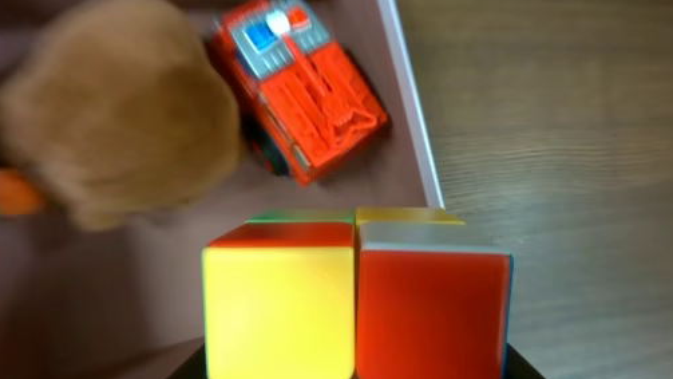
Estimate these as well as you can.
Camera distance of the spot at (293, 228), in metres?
Close to 0.087 m.
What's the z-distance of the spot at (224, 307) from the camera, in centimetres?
Approximately 7.3 cm.
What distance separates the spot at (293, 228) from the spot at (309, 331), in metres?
Around 0.022 m, point to point.
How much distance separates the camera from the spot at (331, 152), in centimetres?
19.8 cm.
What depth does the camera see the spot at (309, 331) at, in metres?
It's 0.073 m away.
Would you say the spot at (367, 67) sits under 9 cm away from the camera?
no
